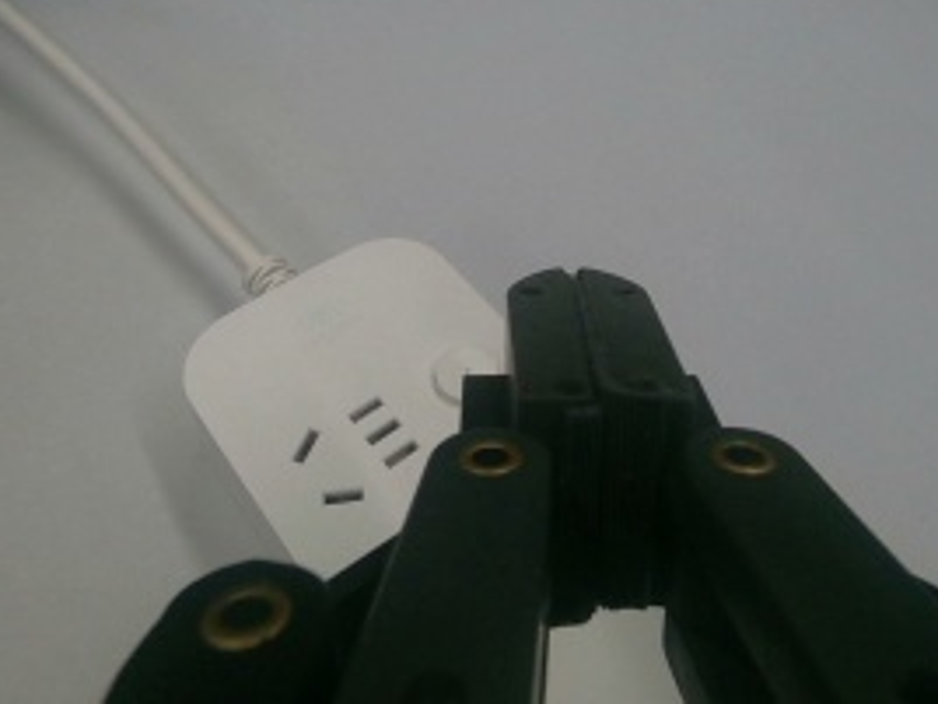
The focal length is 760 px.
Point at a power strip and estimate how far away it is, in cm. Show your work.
Location: (327, 369)
Endpoints: (235, 475), (488, 306)
Size in pixels = √((488 − 235)² + (475 − 306)²) = 304 px
True size ≈ 6.6 cm
Distance from the camera = focal length × true size ÷ size in pixels = 760 × 6.6 ÷ 304 = 16.5 cm
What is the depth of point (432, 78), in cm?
27.8
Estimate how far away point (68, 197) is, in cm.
23.0
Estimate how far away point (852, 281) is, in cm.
23.5
